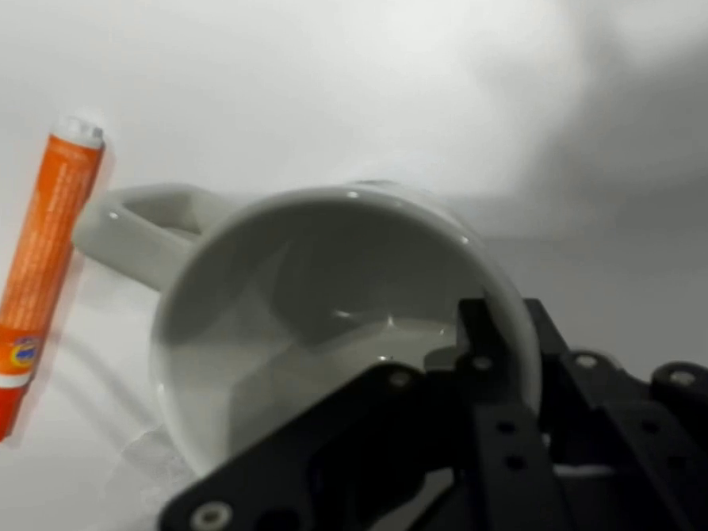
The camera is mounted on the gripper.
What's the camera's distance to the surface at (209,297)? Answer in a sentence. In this image, the depth of the surface at (209,297) is roughly 17.0 cm.
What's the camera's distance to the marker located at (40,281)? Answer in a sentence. In this image, the depth of the marker located at (40,281) is roughly 22.3 cm.
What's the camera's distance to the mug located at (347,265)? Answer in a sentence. In this image, the depth of the mug located at (347,265) is roughly 21.6 cm.
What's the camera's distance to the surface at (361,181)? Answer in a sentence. In this image, the depth of the surface at (361,181) is roughly 22.3 cm.
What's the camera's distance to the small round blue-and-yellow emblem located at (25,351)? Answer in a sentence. In this image, the depth of the small round blue-and-yellow emblem located at (25,351) is roughly 22.9 cm.
